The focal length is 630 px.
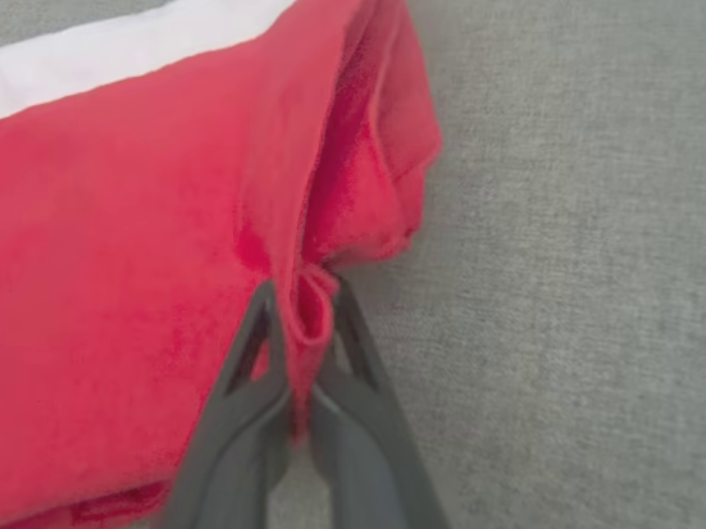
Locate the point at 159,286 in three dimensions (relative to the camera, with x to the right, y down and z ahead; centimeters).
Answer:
(-4.2, 0.5, 13.5)

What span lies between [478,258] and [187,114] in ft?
0.261

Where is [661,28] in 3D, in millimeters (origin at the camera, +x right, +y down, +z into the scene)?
(84, -64, 174)

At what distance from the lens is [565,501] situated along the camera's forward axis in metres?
0.126

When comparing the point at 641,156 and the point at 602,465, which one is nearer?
the point at 602,465

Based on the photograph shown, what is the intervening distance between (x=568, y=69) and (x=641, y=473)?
0.337 ft

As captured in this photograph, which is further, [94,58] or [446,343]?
[94,58]

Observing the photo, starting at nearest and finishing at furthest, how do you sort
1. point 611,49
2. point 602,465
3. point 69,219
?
1. point 602,465
2. point 69,219
3. point 611,49

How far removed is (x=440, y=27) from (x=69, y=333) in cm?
13.7

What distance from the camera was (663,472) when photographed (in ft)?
0.412

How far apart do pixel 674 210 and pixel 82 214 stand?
0.451 feet

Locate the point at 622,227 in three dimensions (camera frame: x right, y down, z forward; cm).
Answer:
(6.0, -0.9, 14.9)

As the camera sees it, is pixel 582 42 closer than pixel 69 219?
No

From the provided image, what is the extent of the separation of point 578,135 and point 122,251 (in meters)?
0.115

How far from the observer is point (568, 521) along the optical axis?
0.410ft

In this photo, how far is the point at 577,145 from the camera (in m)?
0.161

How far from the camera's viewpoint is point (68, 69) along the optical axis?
192 mm

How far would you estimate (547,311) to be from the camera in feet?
0.468

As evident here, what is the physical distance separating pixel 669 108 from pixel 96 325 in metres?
0.146

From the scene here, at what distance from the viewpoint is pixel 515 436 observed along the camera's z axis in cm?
13.3

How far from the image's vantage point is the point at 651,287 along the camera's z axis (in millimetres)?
141

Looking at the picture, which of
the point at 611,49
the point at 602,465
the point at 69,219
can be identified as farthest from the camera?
the point at 611,49

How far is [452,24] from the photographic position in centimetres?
19.1
